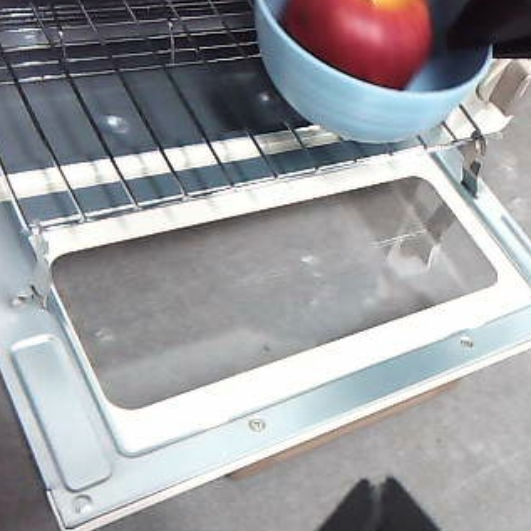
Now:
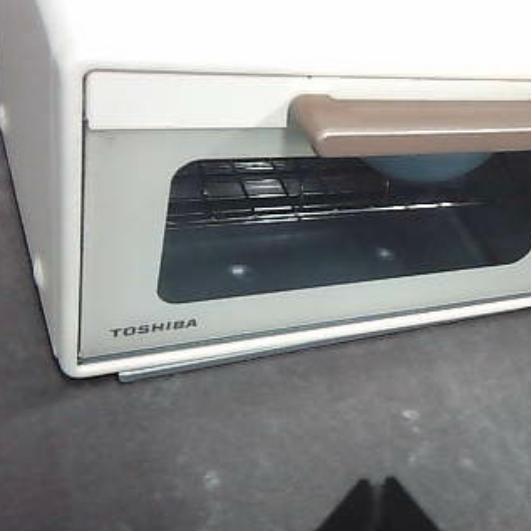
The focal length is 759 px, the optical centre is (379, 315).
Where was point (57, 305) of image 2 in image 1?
out of view
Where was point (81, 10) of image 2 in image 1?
out of view
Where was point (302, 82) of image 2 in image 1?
out of view
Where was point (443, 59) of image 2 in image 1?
out of view
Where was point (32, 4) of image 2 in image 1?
out of view
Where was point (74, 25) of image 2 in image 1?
out of view
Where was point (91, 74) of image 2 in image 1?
out of view
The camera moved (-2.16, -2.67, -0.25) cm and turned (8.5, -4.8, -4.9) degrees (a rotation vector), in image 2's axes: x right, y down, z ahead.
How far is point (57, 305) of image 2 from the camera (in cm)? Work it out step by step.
Same point in image 1: out of view, so can't triangulate
Depth by eye ≈ 34.2 cm
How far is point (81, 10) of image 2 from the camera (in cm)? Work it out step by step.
Same point in image 1: out of view, so can't triangulate
Depth by eye ≈ 26.2 cm
